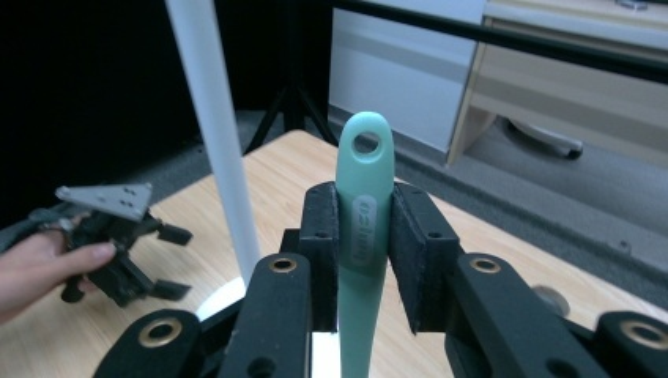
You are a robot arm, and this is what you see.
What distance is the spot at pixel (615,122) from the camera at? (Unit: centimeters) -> 113.4 cm
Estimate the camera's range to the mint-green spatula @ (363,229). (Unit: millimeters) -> 107 mm
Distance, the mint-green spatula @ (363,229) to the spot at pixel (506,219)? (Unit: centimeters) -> 144.3 cm
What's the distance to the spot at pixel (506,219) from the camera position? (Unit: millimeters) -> 1372 mm
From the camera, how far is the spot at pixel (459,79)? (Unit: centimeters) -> 139.5 cm
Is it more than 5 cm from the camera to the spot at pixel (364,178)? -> yes
